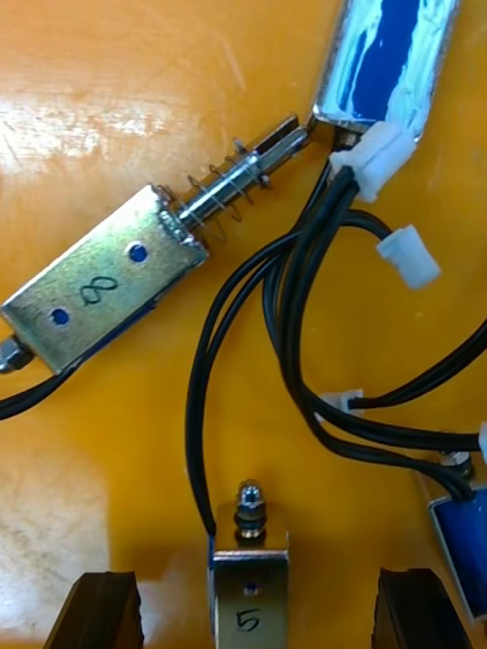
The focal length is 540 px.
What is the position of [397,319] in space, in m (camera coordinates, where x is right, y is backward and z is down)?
(0.028, -0.096, -0.001)

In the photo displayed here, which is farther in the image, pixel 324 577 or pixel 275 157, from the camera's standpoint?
pixel 324 577

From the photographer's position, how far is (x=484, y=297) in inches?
3.74

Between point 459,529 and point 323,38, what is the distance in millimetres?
87

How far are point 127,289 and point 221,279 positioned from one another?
0.020 m

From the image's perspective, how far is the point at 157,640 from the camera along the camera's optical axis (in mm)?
112

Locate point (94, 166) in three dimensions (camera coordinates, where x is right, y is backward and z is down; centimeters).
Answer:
(-2.5, -9.0, -2.6)

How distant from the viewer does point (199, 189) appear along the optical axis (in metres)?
0.082

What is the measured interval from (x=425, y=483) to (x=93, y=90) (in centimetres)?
9.2

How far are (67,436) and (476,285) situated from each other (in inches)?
3.17

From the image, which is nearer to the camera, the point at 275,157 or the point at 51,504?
the point at 275,157

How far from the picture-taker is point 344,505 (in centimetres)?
10.5

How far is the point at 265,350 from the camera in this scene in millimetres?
97

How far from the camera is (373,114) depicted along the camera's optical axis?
0.075 meters

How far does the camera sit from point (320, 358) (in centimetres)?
9.8

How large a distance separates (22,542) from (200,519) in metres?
0.036

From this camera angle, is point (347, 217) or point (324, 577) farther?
point (324, 577)

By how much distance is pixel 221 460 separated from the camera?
103 mm

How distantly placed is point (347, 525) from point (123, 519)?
0.147 feet

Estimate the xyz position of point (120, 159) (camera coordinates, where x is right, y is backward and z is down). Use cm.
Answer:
(-2.0, -9.0, -2.7)

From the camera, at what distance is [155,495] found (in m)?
0.104
